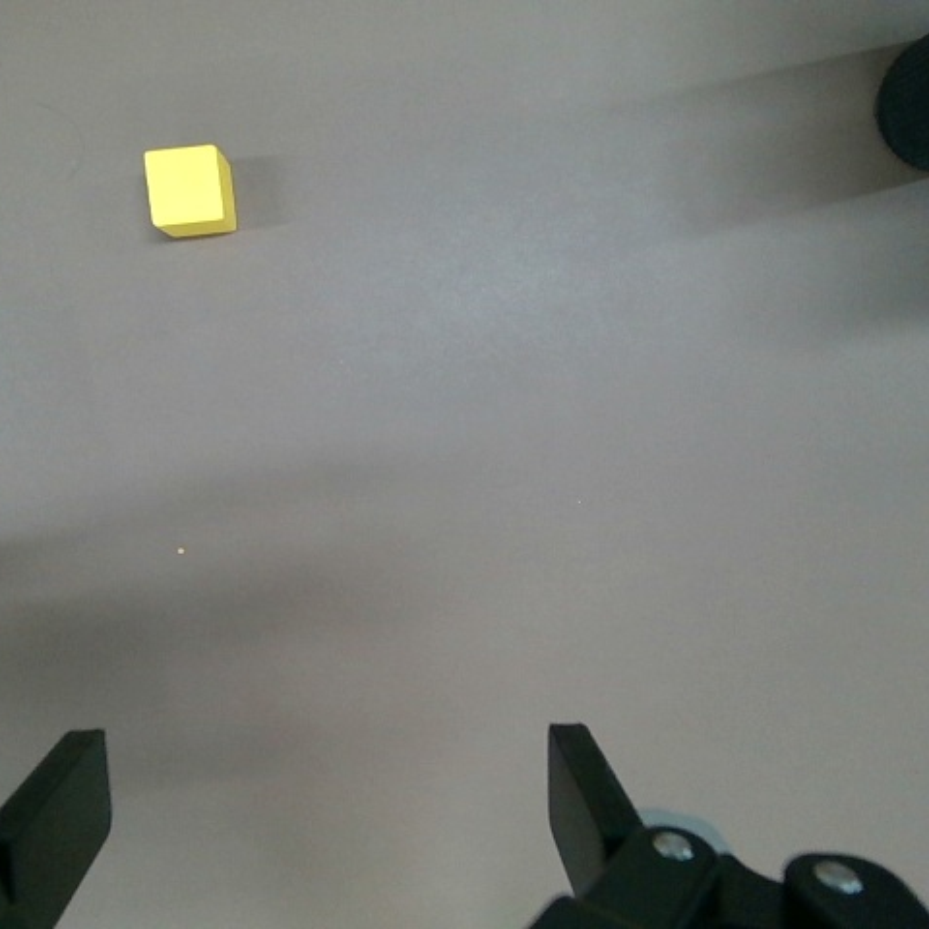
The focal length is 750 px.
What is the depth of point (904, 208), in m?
0.55
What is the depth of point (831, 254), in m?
0.55
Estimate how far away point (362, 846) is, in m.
0.62
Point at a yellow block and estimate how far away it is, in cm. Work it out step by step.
Position in the image: (186, 179)
Opposite edges: (185, 148), (196, 234)
Apparent span = sqrt((196 - 185)^2 + (234 - 148)^2) = 87 px
True span: about 5.6 cm
Depth = focal length * true span / apparent span = 750 * 5.6 / 87 = 48.3 cm
